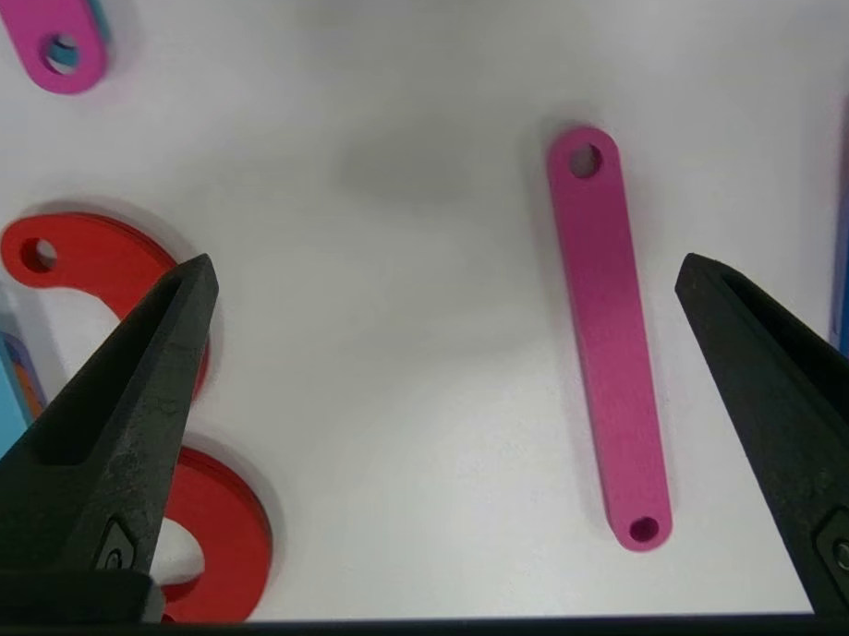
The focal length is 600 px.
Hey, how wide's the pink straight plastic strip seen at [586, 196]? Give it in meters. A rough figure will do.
0.02 m
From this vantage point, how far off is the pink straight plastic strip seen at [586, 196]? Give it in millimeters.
156 mm
